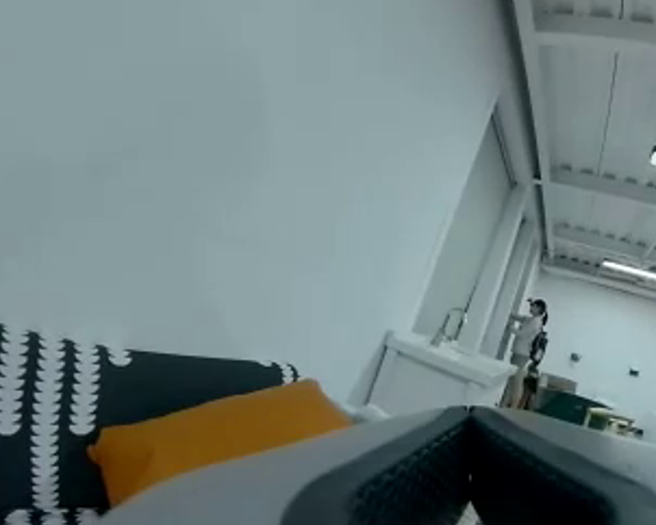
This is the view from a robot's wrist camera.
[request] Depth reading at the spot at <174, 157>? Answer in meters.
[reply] Somewhere near 0.68 m.
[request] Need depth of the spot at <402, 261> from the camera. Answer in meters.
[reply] Roughly 1.41 m from the viewpoint.
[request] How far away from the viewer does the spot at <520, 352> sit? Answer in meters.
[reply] Looks like 3.34 m.
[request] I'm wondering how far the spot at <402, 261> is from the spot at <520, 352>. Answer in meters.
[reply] They're about 2.92 m apart.
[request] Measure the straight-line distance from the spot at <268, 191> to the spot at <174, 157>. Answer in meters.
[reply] roughly 0.24 m
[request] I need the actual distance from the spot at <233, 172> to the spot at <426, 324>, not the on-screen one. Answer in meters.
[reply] Approximately 1.87 m.
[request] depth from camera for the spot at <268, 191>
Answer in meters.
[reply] 0.86 m from the camera.
